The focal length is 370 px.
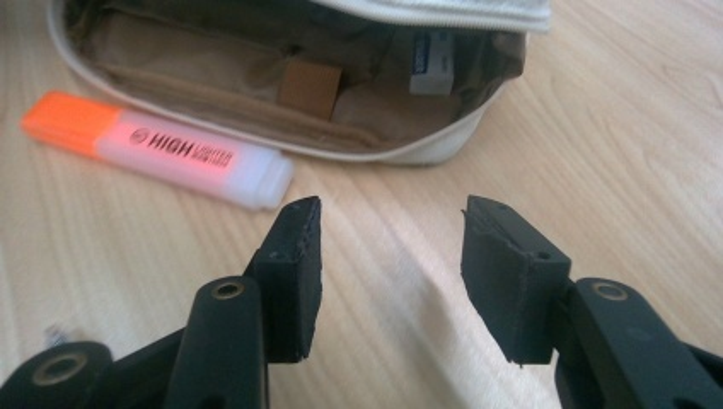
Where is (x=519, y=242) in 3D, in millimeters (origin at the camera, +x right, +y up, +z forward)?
(32, -8, 74)

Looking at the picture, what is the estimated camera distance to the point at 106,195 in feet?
0.509

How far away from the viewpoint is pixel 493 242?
0.081 metres

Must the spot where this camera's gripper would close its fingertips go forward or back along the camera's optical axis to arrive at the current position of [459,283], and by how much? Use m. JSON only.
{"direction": "forward", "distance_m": 0.022}

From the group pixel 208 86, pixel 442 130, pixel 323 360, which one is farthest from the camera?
pixel 208 86

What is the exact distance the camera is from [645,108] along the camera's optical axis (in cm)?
17.0

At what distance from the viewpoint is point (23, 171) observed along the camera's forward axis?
0.162m

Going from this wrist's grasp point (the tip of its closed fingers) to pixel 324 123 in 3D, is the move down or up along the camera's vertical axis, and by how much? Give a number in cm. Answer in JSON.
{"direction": "up", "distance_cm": 4.0}

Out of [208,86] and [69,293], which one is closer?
[69,293]

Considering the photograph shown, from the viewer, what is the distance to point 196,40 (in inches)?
7.12

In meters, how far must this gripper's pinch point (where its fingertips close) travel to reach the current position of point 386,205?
0.038

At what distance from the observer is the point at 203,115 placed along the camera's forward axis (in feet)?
0.533

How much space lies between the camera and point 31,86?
0.607ft

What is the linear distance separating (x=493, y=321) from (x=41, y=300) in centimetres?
15.6

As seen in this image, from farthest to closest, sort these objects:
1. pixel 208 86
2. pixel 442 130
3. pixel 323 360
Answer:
pixel 208 86
pixel 442 130
pixel 323 360

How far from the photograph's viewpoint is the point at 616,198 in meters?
0.149

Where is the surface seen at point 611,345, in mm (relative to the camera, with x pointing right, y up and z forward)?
(36, -21, 53)

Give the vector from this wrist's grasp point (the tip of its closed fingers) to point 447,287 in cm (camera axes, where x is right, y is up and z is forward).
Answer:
(2.3, -2.4, 2.2)

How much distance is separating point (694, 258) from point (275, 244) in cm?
15.5

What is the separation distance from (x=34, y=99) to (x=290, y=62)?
132 mm

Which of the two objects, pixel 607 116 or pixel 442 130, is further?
pixel 607 116

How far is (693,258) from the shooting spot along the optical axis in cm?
13.7

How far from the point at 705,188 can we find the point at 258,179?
18.0 centimetres

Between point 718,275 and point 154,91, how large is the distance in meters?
0.241

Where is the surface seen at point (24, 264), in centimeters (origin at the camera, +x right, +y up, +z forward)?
(-12.9, -2.4, 14.2)
